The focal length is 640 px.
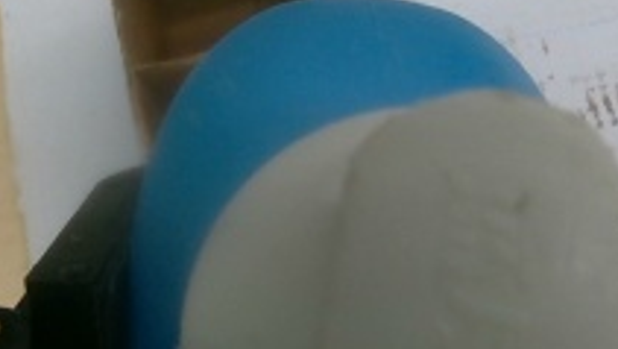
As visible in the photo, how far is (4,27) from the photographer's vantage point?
1.580 feet

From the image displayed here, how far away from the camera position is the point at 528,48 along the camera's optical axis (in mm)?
477

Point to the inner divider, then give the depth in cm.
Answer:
[159,68], 30.5 cm

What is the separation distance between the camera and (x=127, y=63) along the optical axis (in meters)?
0.304

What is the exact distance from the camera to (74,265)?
7.4cm

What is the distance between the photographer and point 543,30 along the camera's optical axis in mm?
478

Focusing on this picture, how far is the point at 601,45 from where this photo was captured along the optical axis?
47.8 cm

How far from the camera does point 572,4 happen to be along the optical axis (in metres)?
0.479

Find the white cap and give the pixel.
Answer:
[429, 312]

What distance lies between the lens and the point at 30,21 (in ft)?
1.577

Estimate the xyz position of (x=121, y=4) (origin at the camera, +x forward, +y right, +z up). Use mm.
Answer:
(316, -95, 86)
